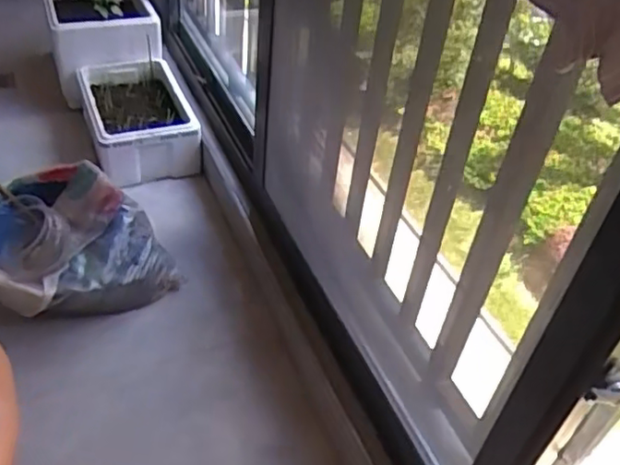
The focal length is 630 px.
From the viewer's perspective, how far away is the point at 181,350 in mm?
1495

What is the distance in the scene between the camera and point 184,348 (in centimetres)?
149.9

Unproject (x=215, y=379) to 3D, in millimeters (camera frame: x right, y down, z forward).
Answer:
(-221, 343, 1460)

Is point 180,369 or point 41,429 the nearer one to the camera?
point 41,429

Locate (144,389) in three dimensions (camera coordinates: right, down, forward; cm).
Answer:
(-36.8, 35.0, 138.9)

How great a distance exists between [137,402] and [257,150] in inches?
28.26

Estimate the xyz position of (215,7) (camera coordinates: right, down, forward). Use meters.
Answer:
(-0.325, -0.772, 2.168)

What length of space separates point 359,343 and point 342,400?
0.128 metres

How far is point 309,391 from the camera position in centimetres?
141.7

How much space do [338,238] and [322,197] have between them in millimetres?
122

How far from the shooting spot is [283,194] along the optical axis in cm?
158.8

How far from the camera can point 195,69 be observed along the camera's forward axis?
1996 millimetres

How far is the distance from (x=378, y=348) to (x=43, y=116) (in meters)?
1.430

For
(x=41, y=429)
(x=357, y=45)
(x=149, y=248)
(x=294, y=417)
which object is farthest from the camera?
(x=357, y=45)

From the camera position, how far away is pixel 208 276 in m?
1.683

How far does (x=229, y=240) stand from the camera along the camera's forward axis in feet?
5.779

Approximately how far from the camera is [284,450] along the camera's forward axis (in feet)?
4.386

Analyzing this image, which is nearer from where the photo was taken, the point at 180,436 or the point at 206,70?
the point at 180,436

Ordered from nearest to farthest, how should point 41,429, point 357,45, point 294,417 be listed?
point 41,429 < point 294,417 < point 357,45

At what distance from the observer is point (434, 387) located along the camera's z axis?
121.8cm

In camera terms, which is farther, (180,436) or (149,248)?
(149,248)

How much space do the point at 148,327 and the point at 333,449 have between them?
21.30 inches

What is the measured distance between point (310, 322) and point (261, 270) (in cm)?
24.3
